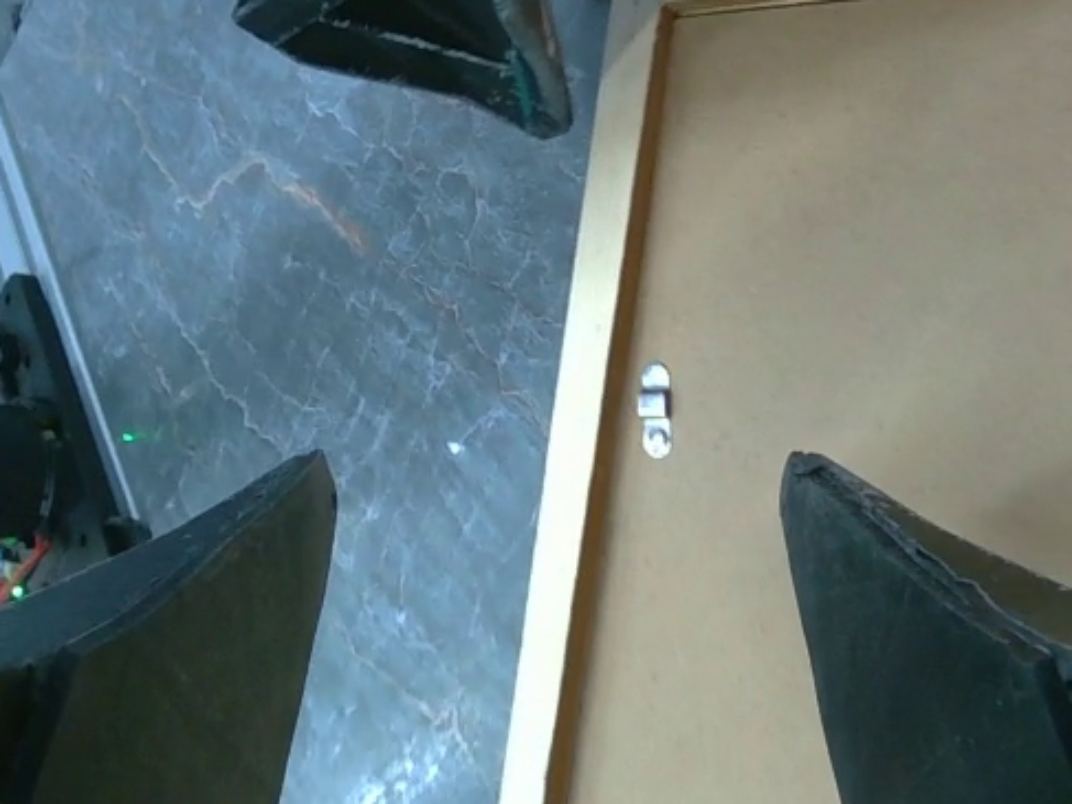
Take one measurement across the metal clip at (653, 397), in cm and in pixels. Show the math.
True size: about 2.3 cm
Opposite edges: (652, 364), (656, 457)
Size in pixels = sqrt((656 - 652)^2 + (457 - 364)^2) = 93 px
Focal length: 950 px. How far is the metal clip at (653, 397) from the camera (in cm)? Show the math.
Distance = focal length * true size / size in pixels = 950 * 2.3 / 93 = 23.5 cm
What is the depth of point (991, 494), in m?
0.193
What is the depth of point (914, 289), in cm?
20.3
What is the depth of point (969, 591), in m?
0.089
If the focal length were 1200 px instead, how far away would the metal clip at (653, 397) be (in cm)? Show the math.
Distance = focal length * true size / size in pixels = 1200 * 2.3 / 93 = 29.7 cm
